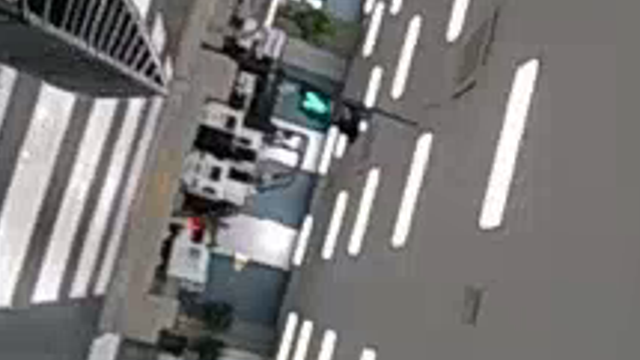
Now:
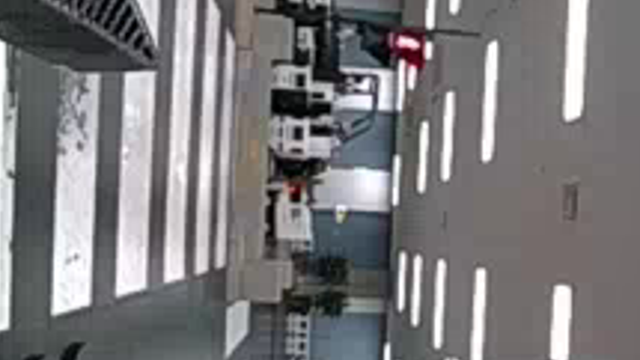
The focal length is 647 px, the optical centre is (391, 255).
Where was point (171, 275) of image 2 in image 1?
[41, 294]
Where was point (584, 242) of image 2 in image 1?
[477, 349]
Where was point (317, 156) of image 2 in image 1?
[229, 200]
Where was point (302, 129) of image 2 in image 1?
[220, 170]
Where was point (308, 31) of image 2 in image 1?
[249, 77]
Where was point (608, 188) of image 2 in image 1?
[510, 303]
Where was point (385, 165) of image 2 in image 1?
[295, 223]
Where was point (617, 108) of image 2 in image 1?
[533, 228]
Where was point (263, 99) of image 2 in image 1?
[188, 132]
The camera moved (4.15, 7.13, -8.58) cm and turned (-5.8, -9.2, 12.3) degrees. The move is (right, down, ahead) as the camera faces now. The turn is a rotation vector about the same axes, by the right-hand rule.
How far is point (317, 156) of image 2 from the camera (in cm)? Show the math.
Match in image 1: (229, 200)
Lens distortion: small
Without the rotation = (229, 200) rotated by (5.8, 9.2, -12.3) degrees = (319, 161)
Shift in y = 161 - 156 = 5 px, too small to triangulate
Estimated depth ~ 906.3 cm
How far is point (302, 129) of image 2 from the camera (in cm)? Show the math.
Match in image 1: (220, 170)
Lens distortion: small
Without the rotation = (220, 170) rotated by (5.8, 9.2, -12.3) degrees = (304, 133)
Shift in y = 133 - 129 = 4 px, too small to triangulate
Estimated depth ~ 887.5 cm
